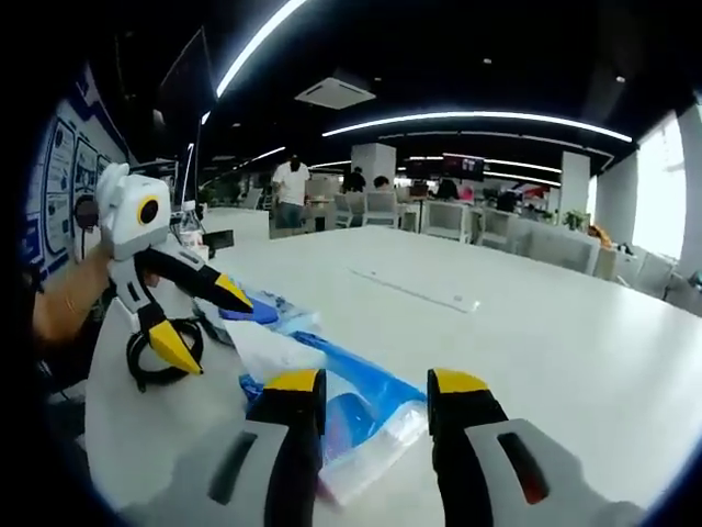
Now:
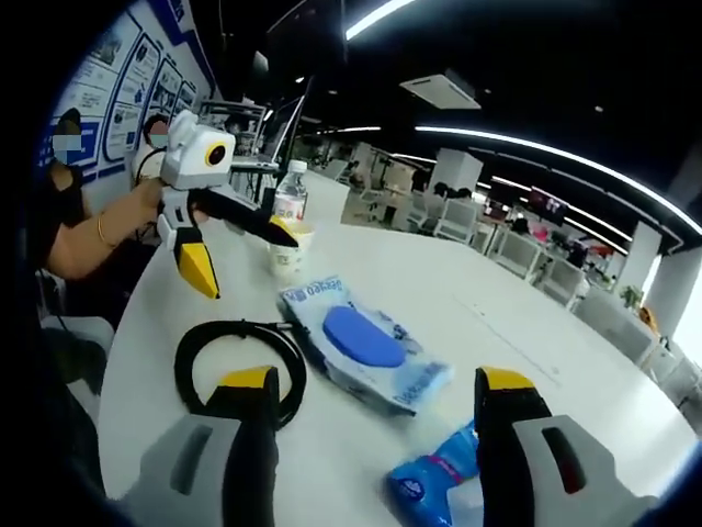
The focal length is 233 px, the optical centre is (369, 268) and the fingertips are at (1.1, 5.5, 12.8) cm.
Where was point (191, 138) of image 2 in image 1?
[120, 198]
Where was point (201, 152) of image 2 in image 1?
[132, 213]
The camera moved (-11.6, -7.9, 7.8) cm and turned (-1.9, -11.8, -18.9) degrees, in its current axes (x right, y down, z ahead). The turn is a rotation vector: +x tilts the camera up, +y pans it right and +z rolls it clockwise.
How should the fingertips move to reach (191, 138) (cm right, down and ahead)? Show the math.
In image 1: (120, 198)
Lens distortion: too large to triangulate
Depth ≈ 14.6 cm
Right of the camera ≈ -17.0 cm
Down from the camera ≈ -12.3 cm
Offset = (right, down, depth) - fingertips = (-17.0, -12.3, 14.6) - (1.1, 5.5, 12.8) = (-18.1, -17.8, 1.8) cm
If I closed now, would that point be between the fingertips? no
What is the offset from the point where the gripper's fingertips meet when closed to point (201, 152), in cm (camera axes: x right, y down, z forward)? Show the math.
In image 1: (132, 213)
Lens distortion: too large to triangulate
Depth ≈ 15.8 cm
Right of the camera ≈ -16.1 cm
Down from the camera ≈ -11.1 cm
Offset = (right, down, depth) - fingertips = (-16.1, -11.1, 15.8) - (1.1, 5.5, 12.8) = (-17.2, -16.6, 3.0) cm
If I closed now, would that point be between the fingertips? no
